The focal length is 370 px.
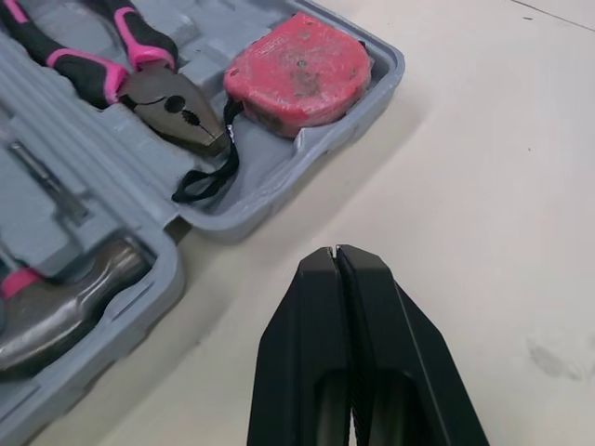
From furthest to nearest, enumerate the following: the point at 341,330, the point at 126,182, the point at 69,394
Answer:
the point at 126,182
the point at 69,394
the point at 341,330

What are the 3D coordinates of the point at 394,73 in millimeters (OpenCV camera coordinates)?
(42, -67, 159)

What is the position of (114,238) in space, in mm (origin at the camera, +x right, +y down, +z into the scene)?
(-68, 4, 134)

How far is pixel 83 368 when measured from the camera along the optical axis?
11.1 cm

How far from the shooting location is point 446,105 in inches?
6.62

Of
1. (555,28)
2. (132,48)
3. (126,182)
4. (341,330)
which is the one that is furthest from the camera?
(555,28)

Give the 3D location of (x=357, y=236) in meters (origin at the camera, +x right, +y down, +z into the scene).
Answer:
(0.022, 0.004, 0.141)

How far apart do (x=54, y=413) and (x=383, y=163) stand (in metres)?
0.15

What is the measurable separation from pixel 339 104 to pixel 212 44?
0.245 feet

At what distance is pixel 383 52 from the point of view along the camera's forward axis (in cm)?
16.8

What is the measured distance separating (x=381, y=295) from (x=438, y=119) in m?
0.12

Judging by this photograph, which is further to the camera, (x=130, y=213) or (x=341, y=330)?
(x=130, y=213)

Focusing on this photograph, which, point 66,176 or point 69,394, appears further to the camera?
point 66,176

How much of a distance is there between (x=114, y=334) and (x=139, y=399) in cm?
2.3

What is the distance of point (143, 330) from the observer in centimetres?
12.4

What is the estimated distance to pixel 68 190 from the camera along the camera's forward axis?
141 millimetres

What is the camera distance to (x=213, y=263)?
0.14m

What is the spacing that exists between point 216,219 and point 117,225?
3.8cm

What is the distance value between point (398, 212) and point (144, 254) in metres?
0.10

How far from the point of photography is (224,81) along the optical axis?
0.16m

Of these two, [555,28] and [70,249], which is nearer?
[70,249]

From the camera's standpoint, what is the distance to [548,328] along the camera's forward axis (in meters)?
0.12

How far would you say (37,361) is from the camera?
0.11m
